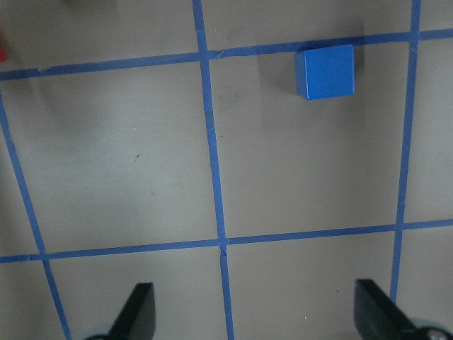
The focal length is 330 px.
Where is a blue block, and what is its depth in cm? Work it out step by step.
Location: (324, 70)
Opposite edges: (322, 48), (328, 97)
Size in pixels = √((328 - 322)² + (97 - 48)²) = 49 px
True size ≈ 4.8 cm
Distance from the camera = focal length × true size / size in pixels = 330 × 4.8 / 49 = 32.3 cm
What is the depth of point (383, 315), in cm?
11.7
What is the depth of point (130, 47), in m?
0.370
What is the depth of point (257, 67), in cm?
37.7
